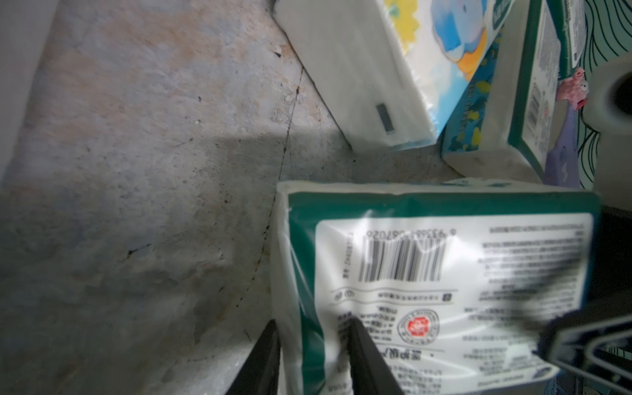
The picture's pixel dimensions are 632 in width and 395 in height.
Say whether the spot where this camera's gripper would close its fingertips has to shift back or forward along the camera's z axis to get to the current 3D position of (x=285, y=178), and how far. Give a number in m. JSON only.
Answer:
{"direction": "forward", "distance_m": 0.025}

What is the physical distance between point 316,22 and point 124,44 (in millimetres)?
77

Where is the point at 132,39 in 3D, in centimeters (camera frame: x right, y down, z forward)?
(-6.7, -5.7, 8.3)

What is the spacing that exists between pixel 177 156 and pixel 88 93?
3.2 cm

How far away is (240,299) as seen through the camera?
0.111m

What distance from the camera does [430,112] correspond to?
97 mm

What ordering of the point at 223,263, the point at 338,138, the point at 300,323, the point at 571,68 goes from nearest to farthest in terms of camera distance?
the point at 300,323 < the point at 223,263 < the point at 338,138 < the point at 571,68

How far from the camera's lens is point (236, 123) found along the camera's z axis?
10.5cm

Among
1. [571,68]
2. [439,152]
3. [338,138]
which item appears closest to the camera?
[338,138]

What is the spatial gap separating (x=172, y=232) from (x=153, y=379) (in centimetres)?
5.8

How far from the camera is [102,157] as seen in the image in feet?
0.264

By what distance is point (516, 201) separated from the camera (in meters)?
0.083

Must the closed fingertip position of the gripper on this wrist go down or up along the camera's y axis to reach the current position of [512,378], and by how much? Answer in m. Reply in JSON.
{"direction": "down", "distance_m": 0.024}

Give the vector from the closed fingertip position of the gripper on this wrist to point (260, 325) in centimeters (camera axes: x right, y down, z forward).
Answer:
(-2.7, 1.1, 2.2)

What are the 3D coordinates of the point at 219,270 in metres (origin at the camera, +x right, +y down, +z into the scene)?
(-0.044, 0.030, 0.105)

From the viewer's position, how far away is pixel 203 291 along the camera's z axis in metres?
0.102

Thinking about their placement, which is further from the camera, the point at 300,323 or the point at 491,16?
the point at 491,16

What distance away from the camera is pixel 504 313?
0.089 m

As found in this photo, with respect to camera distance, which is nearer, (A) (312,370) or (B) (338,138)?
(A) (312,370)

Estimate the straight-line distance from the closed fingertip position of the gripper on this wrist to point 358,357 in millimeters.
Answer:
27

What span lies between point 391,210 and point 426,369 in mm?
63

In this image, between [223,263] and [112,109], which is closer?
[112,109]

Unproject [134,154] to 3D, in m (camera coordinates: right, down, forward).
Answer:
(-0.068, -0.017, 0.085)

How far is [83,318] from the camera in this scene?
8.0cm

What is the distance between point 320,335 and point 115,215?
86 millimetres

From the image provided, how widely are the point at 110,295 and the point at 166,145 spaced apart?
0.058 metres

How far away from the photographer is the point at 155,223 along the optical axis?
0.090 meters
